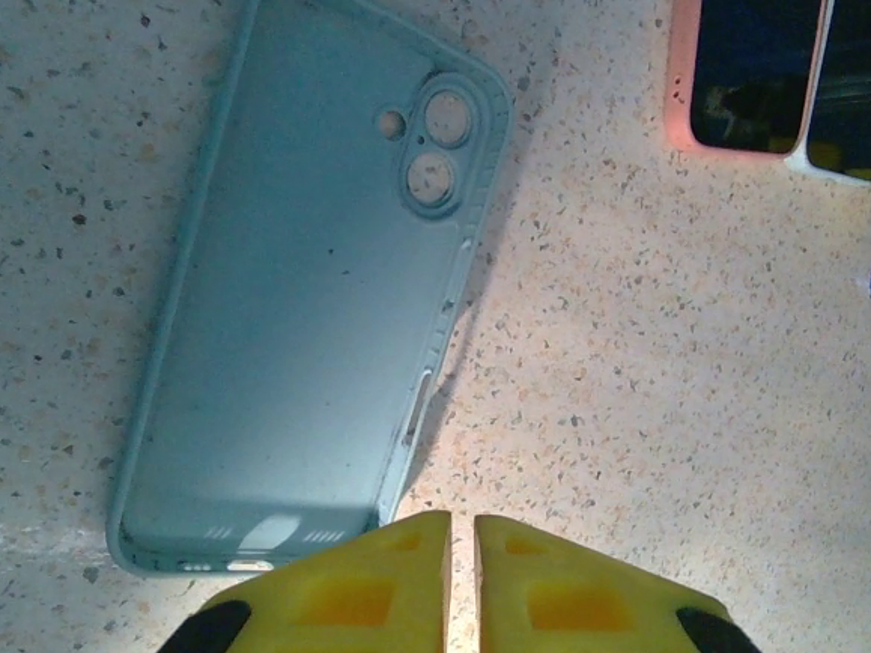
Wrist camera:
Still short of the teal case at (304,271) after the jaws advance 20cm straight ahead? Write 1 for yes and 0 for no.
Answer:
0
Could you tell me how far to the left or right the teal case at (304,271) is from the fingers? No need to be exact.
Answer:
Left by 4cm
